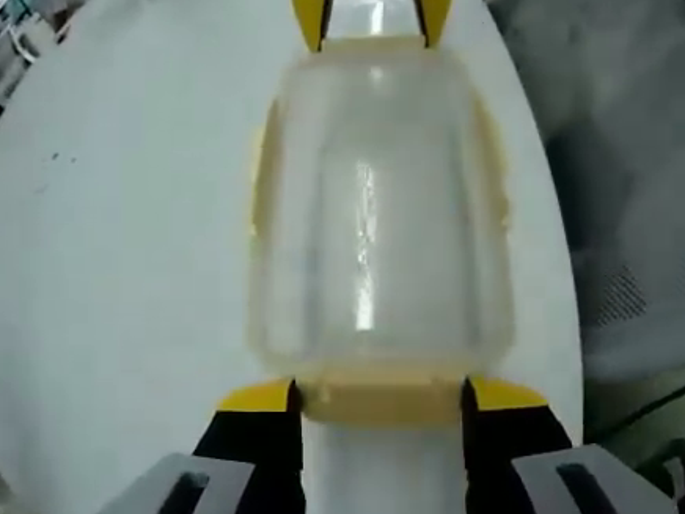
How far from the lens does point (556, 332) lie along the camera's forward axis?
7.41 inches

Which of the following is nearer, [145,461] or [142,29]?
[145,461]

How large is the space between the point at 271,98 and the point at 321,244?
0.165 metres

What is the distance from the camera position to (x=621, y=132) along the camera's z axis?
17.6 cm

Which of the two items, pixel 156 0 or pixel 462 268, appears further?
pixel 156 0

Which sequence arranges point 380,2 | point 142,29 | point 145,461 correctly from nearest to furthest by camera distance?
point 145,461 → point 380,2 → point 142,29

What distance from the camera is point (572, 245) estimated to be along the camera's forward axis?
22.0cm

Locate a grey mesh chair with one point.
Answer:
(654, 145)

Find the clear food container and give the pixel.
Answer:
(379, 223)

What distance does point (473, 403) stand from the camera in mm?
92

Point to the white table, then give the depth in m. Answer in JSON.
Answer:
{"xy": [104, 255], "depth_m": 0.259}

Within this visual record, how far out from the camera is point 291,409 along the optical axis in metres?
0.098

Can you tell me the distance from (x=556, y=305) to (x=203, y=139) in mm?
325

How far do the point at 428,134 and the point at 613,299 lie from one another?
0.589ft

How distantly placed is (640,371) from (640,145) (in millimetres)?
162

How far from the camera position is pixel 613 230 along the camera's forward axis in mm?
183

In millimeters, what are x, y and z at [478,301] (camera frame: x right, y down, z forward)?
(83, 29, 194)

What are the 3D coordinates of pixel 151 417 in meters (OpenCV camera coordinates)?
(-0.152, 0.128, 0.208)

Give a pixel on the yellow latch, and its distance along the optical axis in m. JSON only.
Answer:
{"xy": [379, 400], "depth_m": 0.118}

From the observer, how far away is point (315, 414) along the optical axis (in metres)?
0.120

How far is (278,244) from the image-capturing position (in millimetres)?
220
